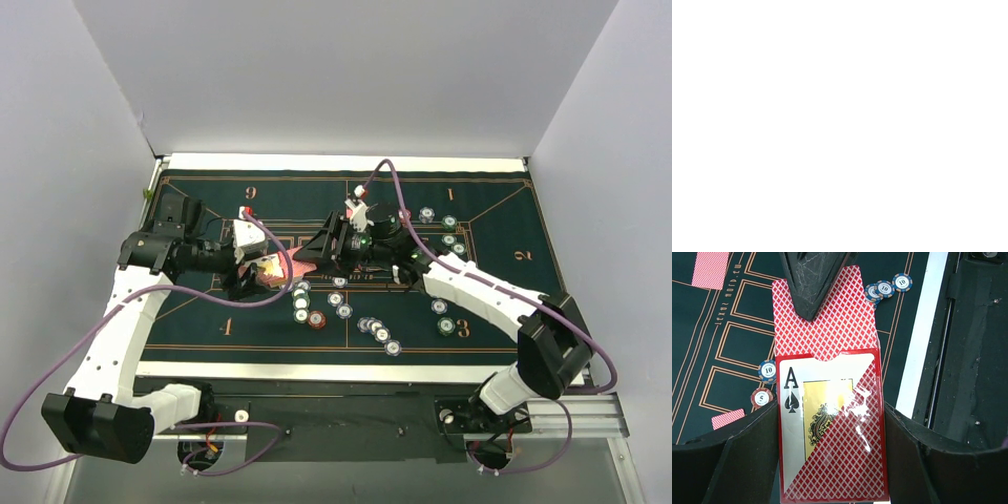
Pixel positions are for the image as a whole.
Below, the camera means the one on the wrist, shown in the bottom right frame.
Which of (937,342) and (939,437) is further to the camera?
(937,342)

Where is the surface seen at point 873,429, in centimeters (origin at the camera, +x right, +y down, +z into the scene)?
(1.5, 2.1, 9.0)

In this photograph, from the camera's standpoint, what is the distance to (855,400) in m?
0.122

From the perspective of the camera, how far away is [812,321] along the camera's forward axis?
13.0cm

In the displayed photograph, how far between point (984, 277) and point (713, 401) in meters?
0.582

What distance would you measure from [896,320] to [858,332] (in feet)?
0.994

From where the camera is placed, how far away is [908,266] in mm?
413

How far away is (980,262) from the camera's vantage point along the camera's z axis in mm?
416

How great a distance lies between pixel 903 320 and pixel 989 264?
0.216 meters

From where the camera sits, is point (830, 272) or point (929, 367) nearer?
point (830, 272)

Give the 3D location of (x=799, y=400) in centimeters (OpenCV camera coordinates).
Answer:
(-2.3, 1.2, 12.4)

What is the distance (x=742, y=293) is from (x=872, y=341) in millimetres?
384

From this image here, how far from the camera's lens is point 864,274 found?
0.411 meters

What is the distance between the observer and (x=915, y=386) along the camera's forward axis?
0.384 meters

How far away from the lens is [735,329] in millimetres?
399

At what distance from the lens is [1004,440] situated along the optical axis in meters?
0.368

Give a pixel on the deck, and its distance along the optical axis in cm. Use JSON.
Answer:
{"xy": [830, 473], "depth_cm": 11.9}

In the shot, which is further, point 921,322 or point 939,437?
point 921,322
